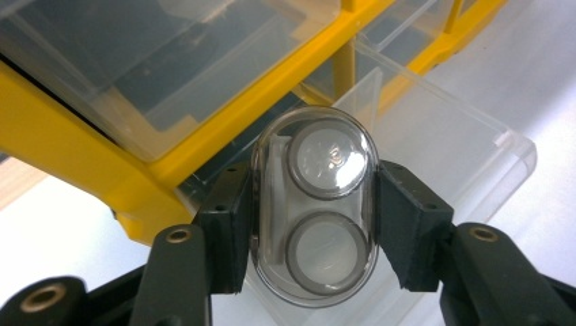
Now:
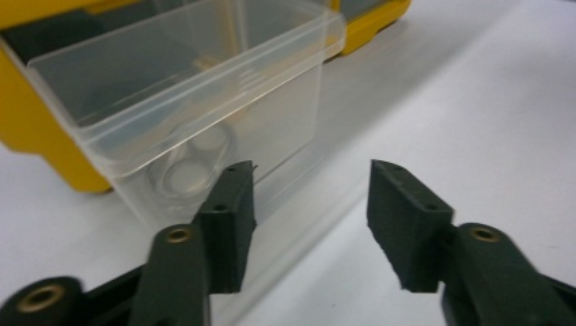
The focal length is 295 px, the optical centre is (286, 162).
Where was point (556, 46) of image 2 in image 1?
out of view
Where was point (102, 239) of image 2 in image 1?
[254, 301]
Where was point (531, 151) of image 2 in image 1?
out of view
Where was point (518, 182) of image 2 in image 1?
out of view
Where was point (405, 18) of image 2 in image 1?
out of view
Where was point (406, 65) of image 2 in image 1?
[539, 63]
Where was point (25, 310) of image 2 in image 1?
on the gripper
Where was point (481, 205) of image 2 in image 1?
out of view
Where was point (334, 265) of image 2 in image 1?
out of view
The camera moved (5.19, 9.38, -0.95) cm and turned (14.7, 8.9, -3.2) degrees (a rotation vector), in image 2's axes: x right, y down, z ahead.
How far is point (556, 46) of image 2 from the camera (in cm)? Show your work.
In image 1: out of view, so can't triangulate
Depth by eye ≈ 31.0 cm
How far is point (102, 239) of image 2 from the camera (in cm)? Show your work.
In image 1: (254, 301)
Lens distortion: small
Without the rotation = (254, 301) rotated by (-14.7, -8.9, 3.2) degrees = (184, 413)
Shift in y = 413 − 239 = 174 px
Pixels from centre = 413 − 162 = 251 px
Depth = (focal length × move down − pixels from centre × move ahead) / shift = (295 × 9.38 − 251 × (-0.95)) / 174 = (2767.1 − (-238.45)) / 174 = 3005.55 / 174 = 17.3 cm
